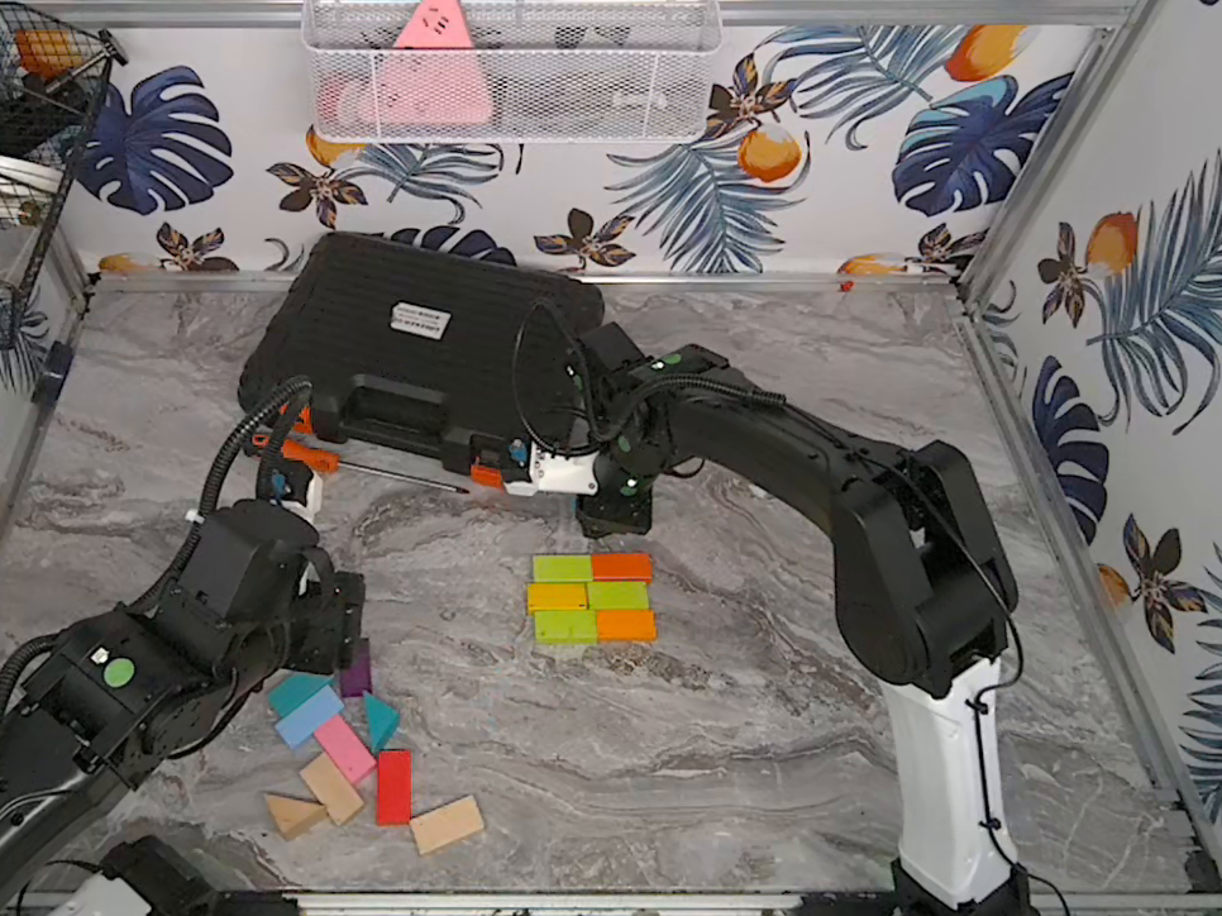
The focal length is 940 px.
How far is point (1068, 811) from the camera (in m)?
0.831
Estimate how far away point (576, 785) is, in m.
0.846
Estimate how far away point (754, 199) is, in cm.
118.3
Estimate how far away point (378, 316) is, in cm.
109.9
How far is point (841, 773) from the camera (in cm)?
85.5
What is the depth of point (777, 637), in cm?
93.8
